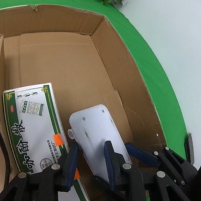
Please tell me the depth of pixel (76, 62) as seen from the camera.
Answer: Estimated at 22.1 cm.
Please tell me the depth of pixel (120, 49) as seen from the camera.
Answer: Estimated at 21.1 cm.
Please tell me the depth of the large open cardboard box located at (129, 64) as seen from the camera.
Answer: Estimated at 20.4 cm.
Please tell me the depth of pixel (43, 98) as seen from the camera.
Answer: Estimated at 12.5 cm.
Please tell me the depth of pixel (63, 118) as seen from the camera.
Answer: Estimated at 16.7 cm.
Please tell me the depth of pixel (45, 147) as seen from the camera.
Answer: Estimated at 10.6 cm.
